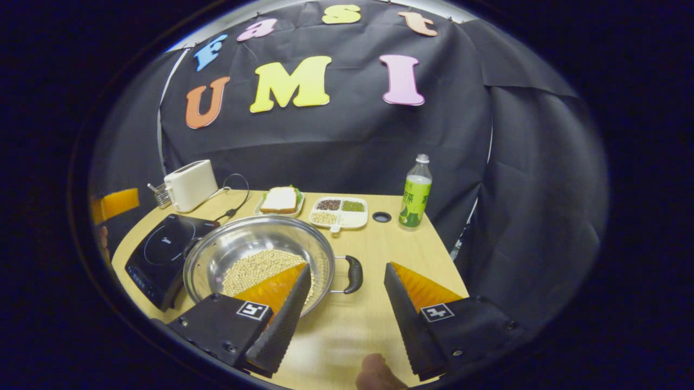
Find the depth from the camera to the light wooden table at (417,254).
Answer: In camera coordinates, the light wooden table at (417,254) has a depth of 34.4 centimeters.
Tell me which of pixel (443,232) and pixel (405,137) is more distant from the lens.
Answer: Ranking pixel (443,232) and pixel (405,137) by depth, the farther comes out as pixel (443,232).
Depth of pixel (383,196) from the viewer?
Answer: From where the picture was taken, pixel (383,196) is about 60.4 centimeters away.
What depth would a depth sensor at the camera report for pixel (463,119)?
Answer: The estimated depth of pixel (463,119) from the camera is 56.4 centimeters.
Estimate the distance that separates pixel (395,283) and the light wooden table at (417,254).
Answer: The light wooden table at (417,254) lies at a distance from pixel (395,283) of about 27.1 centimeters.
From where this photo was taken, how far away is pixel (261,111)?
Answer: From where the picture was taken, pixel (261,111) is about 60.5 centimeters away.
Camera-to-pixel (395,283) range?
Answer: The distance from the camera to pixel (395,283) is 11.0 centimeters.
